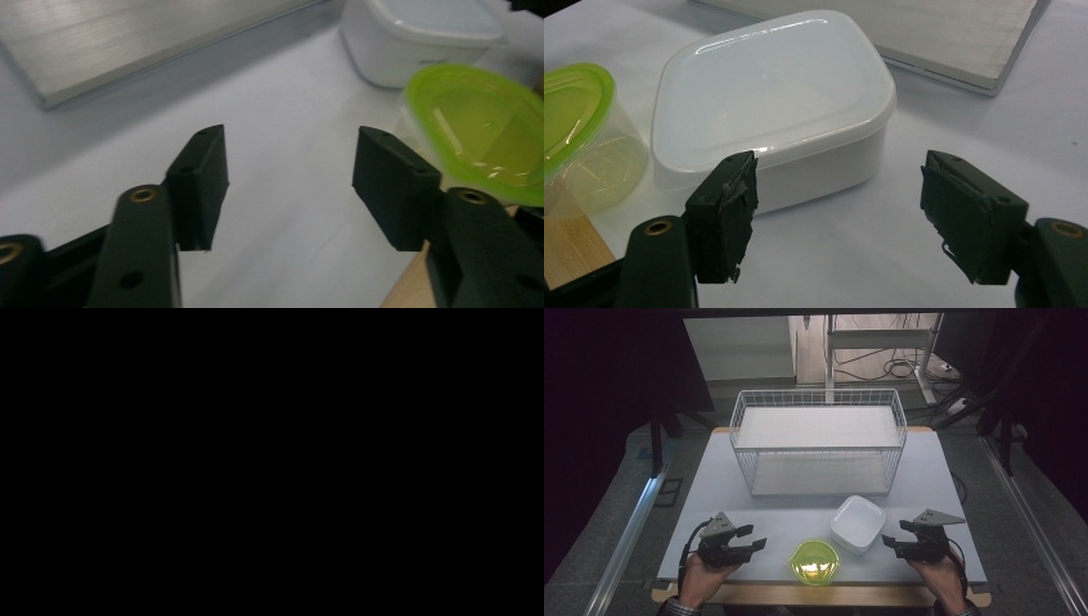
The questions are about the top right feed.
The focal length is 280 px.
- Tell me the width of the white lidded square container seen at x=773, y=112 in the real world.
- 4.8 inches.
